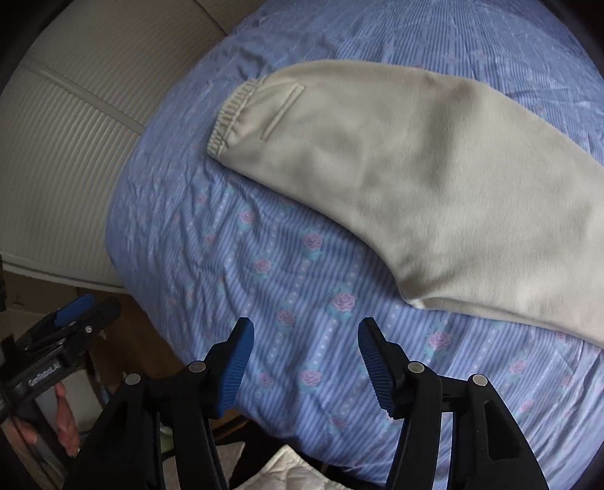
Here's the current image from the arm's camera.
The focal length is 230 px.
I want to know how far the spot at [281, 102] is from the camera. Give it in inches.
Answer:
about 9.7 inches
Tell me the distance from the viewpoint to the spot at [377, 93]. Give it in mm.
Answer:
about 210 millimetres
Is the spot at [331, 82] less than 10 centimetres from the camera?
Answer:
no
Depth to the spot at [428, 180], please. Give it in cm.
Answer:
about 18.6 centimetres
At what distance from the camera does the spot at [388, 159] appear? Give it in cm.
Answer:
about 20.3 centimetres
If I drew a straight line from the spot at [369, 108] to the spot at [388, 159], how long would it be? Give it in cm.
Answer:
about 7.1 centimetres
